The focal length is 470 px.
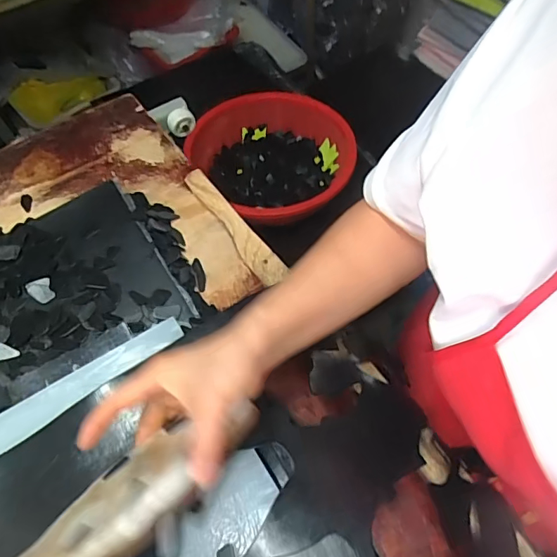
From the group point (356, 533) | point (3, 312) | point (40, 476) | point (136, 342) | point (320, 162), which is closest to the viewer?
point (356, 533)

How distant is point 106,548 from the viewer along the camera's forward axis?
0.30 m

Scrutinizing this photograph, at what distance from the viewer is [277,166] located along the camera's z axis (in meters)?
1.18

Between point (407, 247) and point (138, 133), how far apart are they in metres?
0.48

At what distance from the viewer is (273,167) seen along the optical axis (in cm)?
118.1

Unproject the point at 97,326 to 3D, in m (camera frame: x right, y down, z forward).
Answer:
(-0.204, 0.054, 0.527)

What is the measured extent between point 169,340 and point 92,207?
9.93 inches

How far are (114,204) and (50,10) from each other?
40.50 inches

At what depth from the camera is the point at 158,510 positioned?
30.5 cm

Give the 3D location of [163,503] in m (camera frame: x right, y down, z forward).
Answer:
(-0.075, 0.147, 0.306)

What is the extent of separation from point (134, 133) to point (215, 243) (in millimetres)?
243

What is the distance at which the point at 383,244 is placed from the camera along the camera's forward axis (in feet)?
1.34

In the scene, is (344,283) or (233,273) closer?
(344,283)

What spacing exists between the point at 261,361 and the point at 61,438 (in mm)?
209

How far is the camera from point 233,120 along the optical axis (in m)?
1.19

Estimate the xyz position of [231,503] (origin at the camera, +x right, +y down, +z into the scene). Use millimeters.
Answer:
(-39, 190, 395)

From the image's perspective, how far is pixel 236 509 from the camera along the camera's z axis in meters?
0.39

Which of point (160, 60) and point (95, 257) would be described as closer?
point (95, 257)

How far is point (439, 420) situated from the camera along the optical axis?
0.49 m

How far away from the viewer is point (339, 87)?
1.97 metres

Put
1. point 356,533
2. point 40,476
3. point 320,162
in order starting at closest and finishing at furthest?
point 356,533 → point 40,476 → point 320,162

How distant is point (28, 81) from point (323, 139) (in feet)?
3.31

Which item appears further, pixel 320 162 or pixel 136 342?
pixel 320 162
